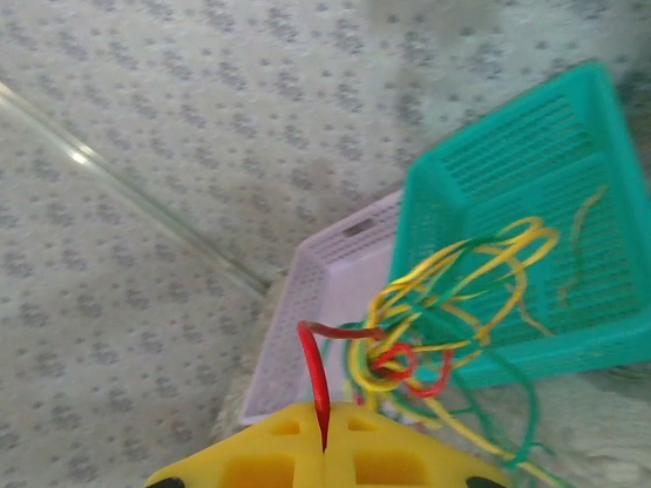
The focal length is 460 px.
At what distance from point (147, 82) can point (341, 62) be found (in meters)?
0.319

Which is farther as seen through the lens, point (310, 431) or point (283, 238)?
point (283, 238)

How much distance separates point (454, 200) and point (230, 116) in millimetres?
366

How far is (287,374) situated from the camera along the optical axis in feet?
2.278

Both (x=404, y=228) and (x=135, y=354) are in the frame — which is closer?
(x=404, y=228)

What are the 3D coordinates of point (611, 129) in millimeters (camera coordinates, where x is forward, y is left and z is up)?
(425, -264, 105)

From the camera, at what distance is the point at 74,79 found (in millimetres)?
744

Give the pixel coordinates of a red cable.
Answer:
(316,368)

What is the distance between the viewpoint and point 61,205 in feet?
2.671

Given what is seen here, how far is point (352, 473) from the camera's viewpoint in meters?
0.065

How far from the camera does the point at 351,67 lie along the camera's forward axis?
0.608m

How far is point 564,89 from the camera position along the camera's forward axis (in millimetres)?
529

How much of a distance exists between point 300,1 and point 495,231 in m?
0.378

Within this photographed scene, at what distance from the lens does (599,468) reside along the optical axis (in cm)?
35.9

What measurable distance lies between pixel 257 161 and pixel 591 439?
0.606 metres

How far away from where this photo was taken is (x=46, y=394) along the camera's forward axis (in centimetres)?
70.7

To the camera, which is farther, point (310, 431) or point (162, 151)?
point (162, 151)

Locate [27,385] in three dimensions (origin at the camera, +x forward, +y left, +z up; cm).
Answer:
(69.4, 46.3, -22.0)
